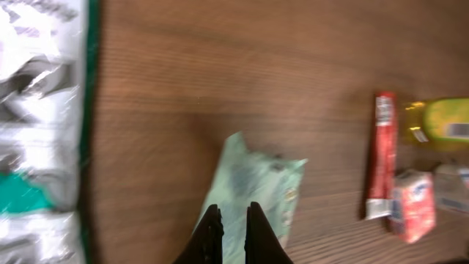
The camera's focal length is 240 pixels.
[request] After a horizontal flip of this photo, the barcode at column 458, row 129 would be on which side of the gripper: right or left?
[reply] Left
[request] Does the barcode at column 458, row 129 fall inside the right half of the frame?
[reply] Yes
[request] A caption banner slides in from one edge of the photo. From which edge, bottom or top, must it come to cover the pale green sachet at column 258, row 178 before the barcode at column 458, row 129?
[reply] Bottom
